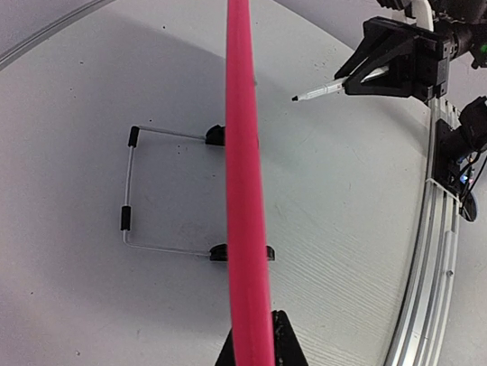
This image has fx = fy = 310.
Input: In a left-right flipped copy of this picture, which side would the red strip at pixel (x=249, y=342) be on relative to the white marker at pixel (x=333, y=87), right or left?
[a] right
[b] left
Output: [a]
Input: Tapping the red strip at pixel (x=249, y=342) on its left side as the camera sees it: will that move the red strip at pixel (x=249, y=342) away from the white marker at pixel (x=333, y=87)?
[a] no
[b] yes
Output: [a]
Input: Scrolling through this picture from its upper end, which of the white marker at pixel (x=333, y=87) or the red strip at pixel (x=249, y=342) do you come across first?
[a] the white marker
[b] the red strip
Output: [a]
